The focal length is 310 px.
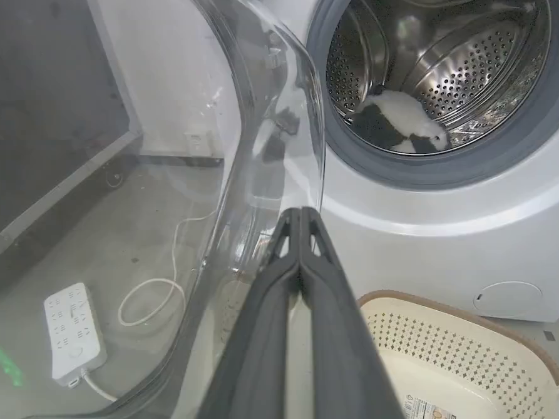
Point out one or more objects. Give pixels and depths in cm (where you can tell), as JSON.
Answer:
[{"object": "black wheeled case", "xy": [17, 106]}, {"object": "white power strip", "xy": [72, 326], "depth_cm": 69.7}]

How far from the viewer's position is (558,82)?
0.325 m

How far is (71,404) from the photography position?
59.4 cm

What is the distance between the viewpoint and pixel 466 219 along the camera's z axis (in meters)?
0.462

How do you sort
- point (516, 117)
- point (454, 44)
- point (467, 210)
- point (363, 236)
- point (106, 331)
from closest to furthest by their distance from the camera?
point (516, 117), point (467, 210), point (363, 236), point (454, 44), point (106, 331)

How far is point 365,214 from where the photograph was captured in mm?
509

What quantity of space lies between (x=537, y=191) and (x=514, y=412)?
1.123ft

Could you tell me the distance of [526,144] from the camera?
1.220 feet

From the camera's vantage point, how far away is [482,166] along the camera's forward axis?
1.338 ft

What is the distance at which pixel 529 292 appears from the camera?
0.506m

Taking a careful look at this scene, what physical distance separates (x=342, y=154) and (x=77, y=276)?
0.800 meters

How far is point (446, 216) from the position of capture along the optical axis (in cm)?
47.0

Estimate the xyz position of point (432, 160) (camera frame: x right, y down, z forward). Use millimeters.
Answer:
(246, -79, 473)

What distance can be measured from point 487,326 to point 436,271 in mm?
117

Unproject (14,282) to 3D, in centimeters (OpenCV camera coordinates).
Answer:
(-72.6, 20.1, 87.1)

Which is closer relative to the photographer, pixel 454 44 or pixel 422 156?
pixel 422 156

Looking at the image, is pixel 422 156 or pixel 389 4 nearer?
pixel 422 156

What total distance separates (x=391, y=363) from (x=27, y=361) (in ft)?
2.448
